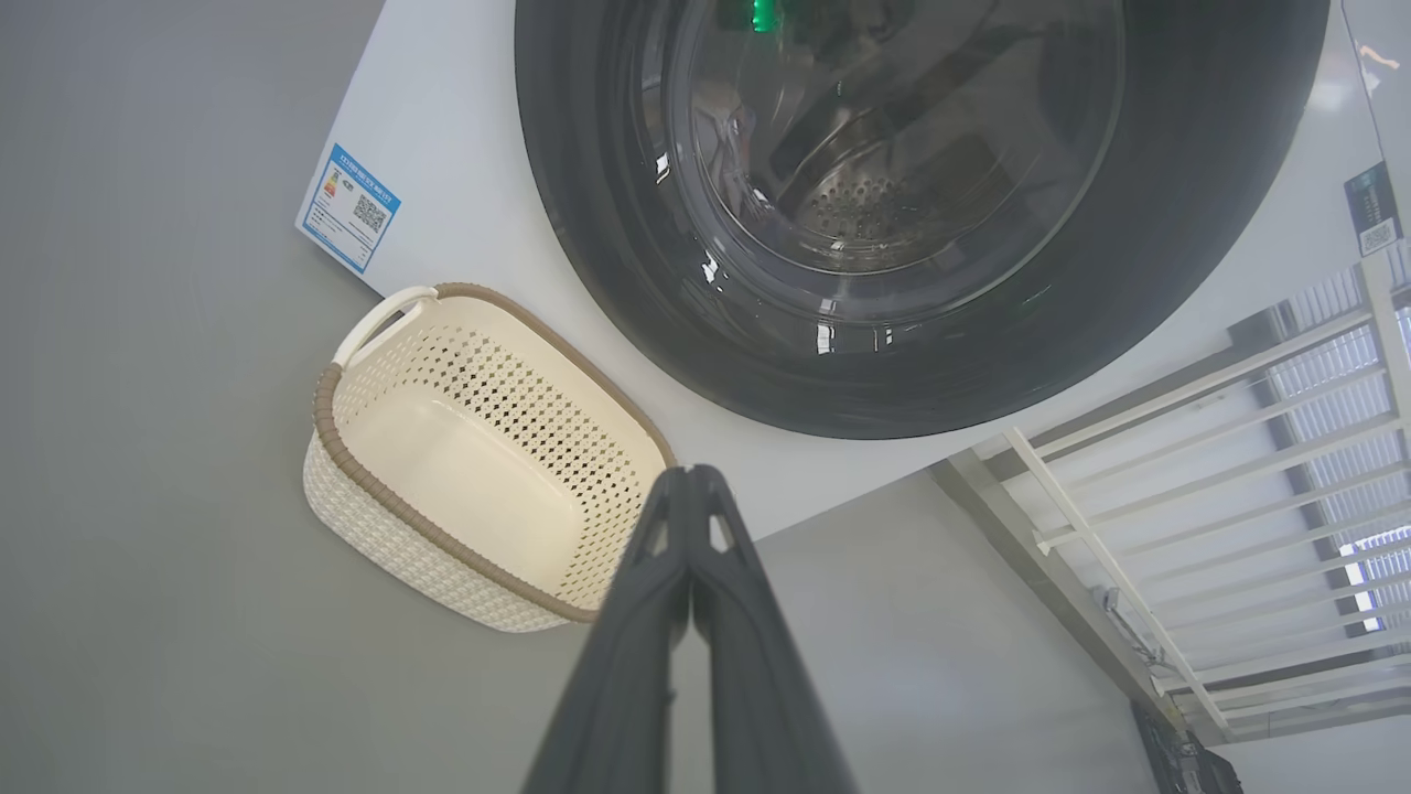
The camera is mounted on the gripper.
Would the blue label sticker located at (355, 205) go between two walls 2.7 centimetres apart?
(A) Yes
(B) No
B
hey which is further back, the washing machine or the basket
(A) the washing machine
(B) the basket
B
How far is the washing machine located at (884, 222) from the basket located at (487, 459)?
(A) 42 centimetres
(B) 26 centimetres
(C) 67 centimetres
A
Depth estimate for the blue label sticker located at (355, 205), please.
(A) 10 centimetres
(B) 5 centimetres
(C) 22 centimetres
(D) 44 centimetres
D
